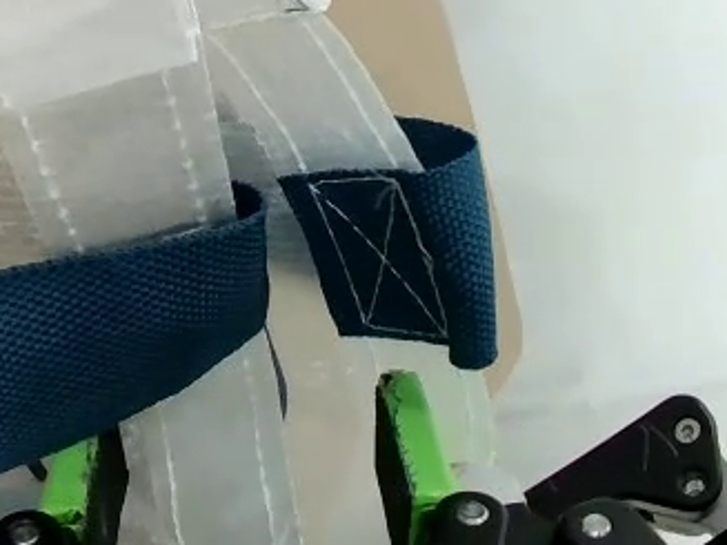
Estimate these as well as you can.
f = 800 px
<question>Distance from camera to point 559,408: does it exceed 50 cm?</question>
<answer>Yes.</answer>
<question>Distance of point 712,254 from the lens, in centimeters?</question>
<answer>It's 108.0 cm away.</answer>
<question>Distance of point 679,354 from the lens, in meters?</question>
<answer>The camera is 1.146 m from point 679,354.</answer>
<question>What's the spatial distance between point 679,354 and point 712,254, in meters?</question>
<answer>I'd say 0.164 m.</answer>
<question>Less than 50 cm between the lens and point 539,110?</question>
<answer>No.</answer>
